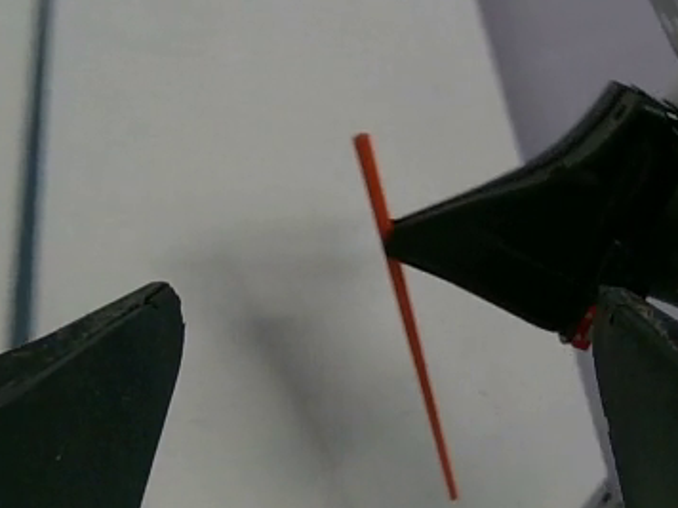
(1) What's the spatial distance between the surface at 138,390 and the surface at 145,69?
Solution: 282 millimetres.
(2) Which is further off, the surface at 145,69 or the surface at 364,345?
Solution: The surface at 364,345.
(3) What is the distance between the camera and the surface at 576,196?
Solution: 285 millimetres.
